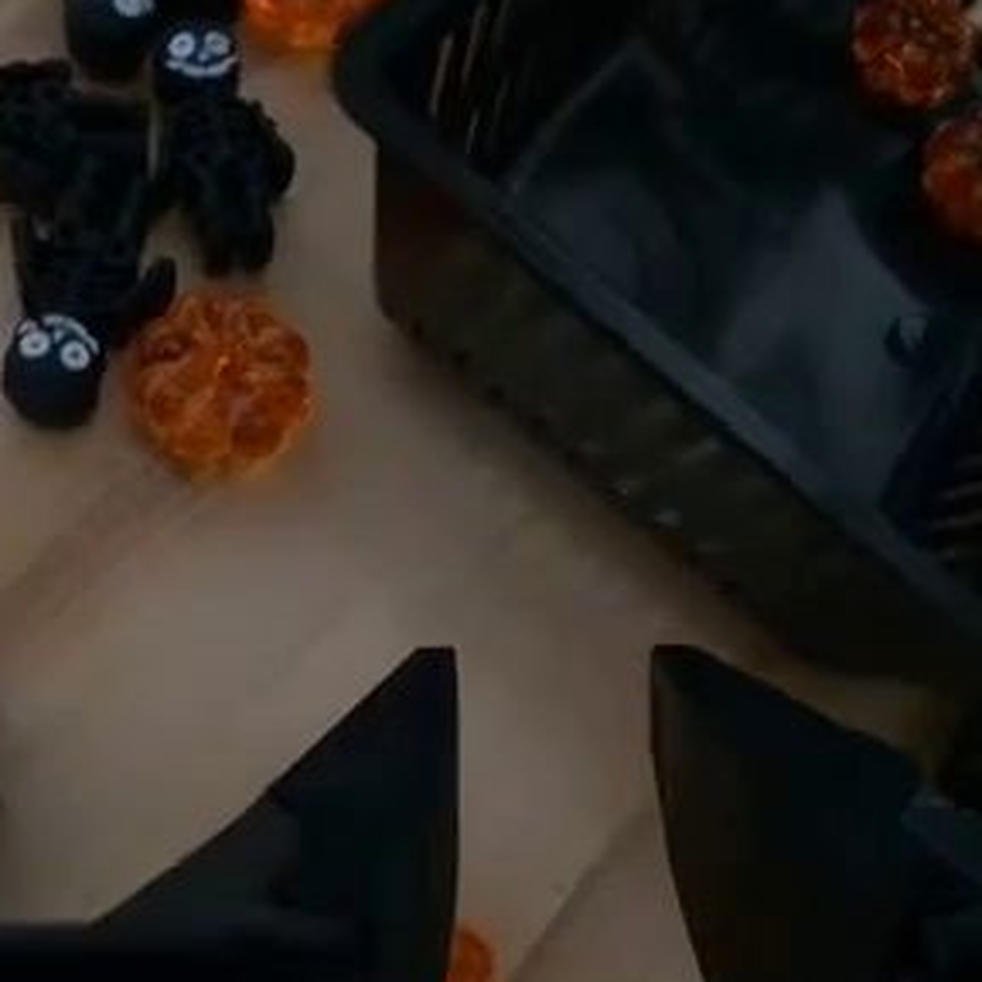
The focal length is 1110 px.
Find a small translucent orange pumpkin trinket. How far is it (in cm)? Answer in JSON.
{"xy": [216, 356], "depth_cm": 14.2}
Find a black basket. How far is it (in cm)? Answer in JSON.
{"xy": [946, 441], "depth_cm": 18.4}
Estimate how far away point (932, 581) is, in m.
0.11
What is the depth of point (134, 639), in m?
0.14
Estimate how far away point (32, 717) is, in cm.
13.2
